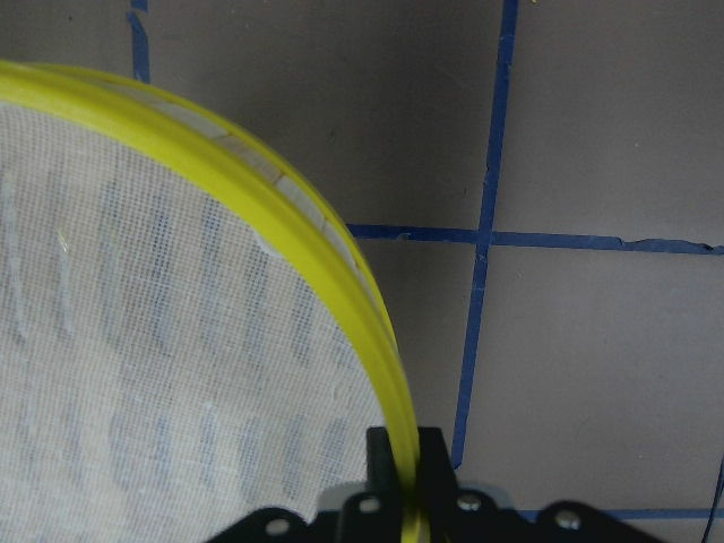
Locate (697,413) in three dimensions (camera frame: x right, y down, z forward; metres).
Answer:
(0.276, 0.118, 0.434)

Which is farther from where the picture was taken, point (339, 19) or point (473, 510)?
point (339, 19)

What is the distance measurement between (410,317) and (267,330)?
0.197 meters

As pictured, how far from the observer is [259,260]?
0.201 meters

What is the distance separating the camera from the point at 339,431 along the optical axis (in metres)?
0.207

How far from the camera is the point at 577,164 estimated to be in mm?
373

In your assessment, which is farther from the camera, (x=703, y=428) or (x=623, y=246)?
(x=703, y=428)

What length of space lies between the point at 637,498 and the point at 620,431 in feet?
0.232

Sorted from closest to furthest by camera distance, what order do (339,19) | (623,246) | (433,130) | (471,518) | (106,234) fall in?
(471,518)
(106,234)
(339,19)
(433,130)
(623,246)

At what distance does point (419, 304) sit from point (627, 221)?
164 mm

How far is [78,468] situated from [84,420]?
0.076ft

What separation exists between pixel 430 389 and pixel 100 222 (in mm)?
279

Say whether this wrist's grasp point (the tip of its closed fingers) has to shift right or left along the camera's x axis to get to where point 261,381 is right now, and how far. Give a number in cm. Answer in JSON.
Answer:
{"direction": "left", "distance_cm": 5.4}

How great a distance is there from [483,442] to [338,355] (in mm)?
274

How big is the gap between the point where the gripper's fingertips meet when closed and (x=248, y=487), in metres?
0.101

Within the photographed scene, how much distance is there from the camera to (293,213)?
119 mm

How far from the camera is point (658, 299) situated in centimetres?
40.4

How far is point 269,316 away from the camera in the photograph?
0.683ft

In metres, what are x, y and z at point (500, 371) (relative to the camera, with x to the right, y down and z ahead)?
(0.106, 0.078, 0.410)

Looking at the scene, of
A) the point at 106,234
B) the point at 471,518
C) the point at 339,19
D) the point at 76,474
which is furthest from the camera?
the point at 339,19

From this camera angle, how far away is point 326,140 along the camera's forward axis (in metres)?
0.356

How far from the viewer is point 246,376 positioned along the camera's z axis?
0.722 feet

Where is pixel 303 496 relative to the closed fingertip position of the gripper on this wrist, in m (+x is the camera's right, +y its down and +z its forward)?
(-0.037, 0.037, 0.063)

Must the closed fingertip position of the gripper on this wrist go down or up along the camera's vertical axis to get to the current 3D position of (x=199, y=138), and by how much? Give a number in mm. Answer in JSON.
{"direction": "up", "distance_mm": 87}

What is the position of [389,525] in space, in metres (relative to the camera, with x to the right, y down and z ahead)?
(0.005, 0.052, 0.107)

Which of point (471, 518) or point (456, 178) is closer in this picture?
point (471, 518)

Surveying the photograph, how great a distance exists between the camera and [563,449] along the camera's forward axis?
17.06 inches
